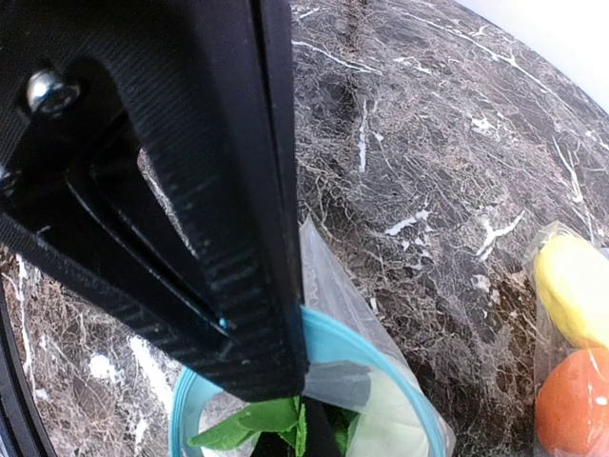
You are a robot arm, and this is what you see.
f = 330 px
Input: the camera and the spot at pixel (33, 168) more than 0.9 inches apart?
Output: Yes.
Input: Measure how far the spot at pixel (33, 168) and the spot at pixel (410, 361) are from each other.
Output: Approximately 8.1 inches.
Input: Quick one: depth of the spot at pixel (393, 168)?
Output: Approximately 9.8 inches.
